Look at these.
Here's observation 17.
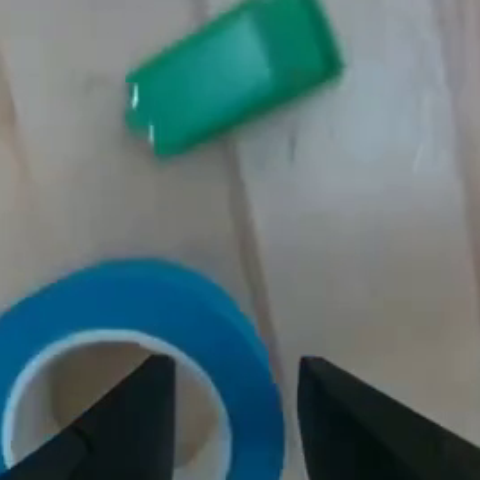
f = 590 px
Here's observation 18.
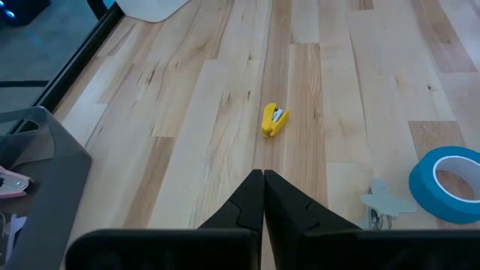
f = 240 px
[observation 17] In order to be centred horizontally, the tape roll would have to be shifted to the right.
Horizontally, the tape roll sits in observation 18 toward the right.
